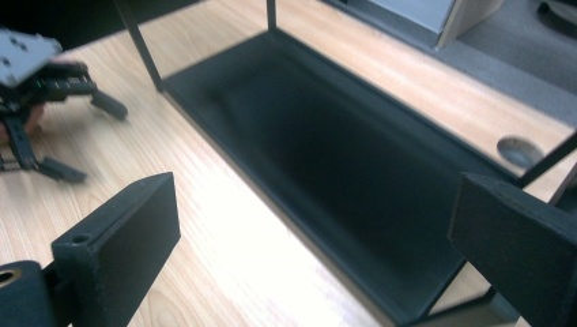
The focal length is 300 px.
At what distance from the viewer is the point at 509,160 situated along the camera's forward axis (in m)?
0.321

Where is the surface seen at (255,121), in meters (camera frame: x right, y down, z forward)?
(-0.038, -0.048, 0.343)

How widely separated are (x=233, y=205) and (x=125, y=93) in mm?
233

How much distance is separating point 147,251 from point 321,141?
26.6cm

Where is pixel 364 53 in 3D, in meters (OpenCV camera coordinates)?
(0.112, -0.161, 0.435)

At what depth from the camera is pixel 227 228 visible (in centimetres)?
27.5

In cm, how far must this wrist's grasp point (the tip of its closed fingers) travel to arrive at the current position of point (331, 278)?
16.3

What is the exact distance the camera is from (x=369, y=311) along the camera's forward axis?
23.1 centimetres

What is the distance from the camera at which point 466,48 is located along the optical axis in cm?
149.3

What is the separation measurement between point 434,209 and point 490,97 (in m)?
0.207

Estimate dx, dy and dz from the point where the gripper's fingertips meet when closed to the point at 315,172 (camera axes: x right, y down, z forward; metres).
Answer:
(0.019, 0.003, 0.189)

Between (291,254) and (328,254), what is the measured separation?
0.032 meters

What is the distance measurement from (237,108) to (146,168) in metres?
0.123

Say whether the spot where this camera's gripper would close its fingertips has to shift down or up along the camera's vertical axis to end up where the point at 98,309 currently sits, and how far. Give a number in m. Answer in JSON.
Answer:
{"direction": "down", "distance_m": 0.023}

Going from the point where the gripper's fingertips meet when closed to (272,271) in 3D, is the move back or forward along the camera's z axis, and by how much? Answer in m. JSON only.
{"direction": "forward", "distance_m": 0.138}

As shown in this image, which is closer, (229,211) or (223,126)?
(229,211)

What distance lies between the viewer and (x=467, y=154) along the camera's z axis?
0.311 meters

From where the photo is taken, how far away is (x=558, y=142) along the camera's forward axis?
33.5cm

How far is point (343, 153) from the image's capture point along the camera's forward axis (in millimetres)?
315

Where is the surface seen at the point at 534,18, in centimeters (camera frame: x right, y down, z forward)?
(135.9, -80.0, 162.5)

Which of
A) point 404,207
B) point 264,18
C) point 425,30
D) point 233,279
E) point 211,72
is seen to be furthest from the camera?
point 425,30

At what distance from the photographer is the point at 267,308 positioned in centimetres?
23.3

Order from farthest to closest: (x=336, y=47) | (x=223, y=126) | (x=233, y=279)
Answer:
(x=336, y=47) → (x=223, y=126) → (x=233, y=279)

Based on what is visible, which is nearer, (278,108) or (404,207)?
(404,207)

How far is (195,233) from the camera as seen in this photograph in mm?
272

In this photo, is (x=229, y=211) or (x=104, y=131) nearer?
(x=229, y=211)

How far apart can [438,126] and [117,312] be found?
34.3cm
